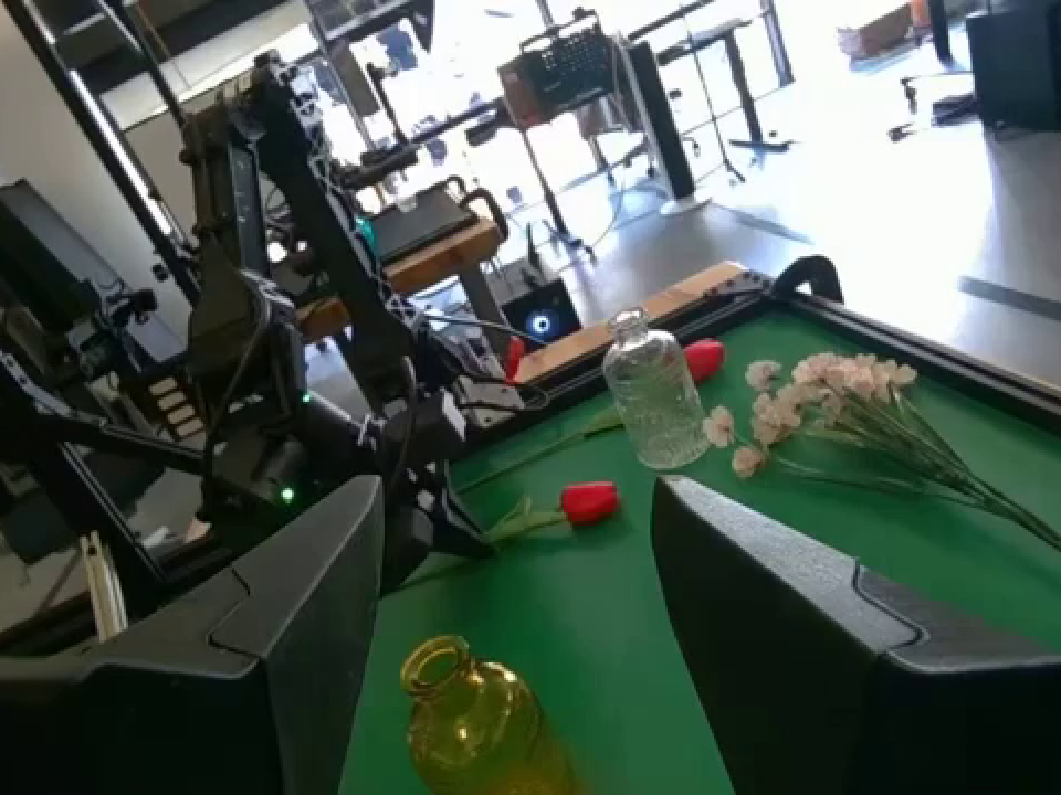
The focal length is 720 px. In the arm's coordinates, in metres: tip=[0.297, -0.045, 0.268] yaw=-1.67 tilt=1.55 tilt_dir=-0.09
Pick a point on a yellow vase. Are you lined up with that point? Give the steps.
Yellow vase: pixel (487, 751)
Spot straight below the gripper: below the image
Offset right in the image ≈ -0.081 m
Offset up in the image ≈ 0.132 m
Image right, in the arm's axes = (cos(yaw), sin(yaw)) = (cos(-1.67), sin(-1.67)) = (-0.099, -0.995)
Image up, in the arm's axes = (-sin(yaw), cos(yaw)) = (0.995, -0.099)
Move = offset right * image right + offset up * image up = -0.081 * (-0.099, -0.995) + 0.132 * (0.995, -0.099) = (0.139, 0.068) m
Goal = tip + move = (0.297, -0.045) + (0.139, 0.068) = (0.436, 0.023) m
Length of the move = sqrt(0.139^2 + 0.068^2) = 0.155 m
Lined up (within 0.02 m)? 0.155 >= 0.02, so no
